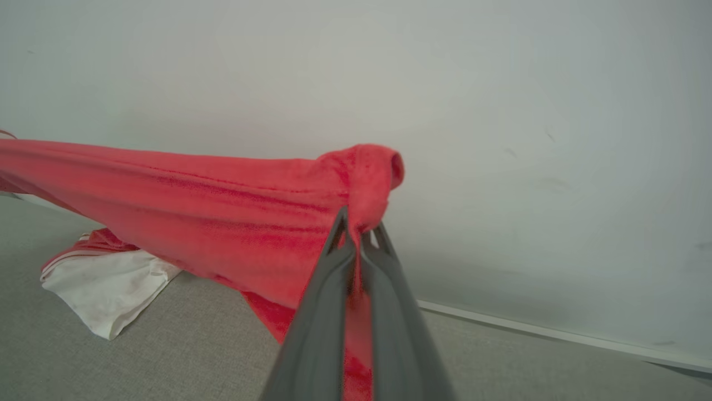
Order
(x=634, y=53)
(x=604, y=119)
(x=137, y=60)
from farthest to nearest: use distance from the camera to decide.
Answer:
(x=137, y=60)
(x=604, y=119)
(x=634, y=53)

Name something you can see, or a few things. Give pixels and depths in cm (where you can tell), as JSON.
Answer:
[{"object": "white sleeve", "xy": [105, 290], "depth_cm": 27.0}, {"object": "garment", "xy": [211, 211]}, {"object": "pale wall", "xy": [500, 111], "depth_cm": 24.2}]

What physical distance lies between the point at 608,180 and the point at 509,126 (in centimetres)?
12.4

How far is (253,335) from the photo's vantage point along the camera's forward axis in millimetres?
244

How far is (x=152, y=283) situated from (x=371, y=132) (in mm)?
283

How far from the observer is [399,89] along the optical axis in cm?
24.6

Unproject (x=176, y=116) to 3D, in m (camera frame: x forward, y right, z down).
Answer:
(0.317, -0.212, -0.096)

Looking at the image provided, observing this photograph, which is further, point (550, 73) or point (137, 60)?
point (137, 60)

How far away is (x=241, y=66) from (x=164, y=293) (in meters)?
0.243

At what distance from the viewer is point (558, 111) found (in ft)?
0.758

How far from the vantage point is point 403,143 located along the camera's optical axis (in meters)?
0.283

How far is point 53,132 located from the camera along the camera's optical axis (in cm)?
38.5

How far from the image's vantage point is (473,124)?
0.835 ft

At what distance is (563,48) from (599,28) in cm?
2.5

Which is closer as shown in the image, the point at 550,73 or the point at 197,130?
the point at 550,73

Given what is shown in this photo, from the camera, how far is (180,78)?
280 mm

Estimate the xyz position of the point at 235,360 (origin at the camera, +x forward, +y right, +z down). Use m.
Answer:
(0.226, -0.102, 0.139)

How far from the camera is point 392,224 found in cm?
37.5
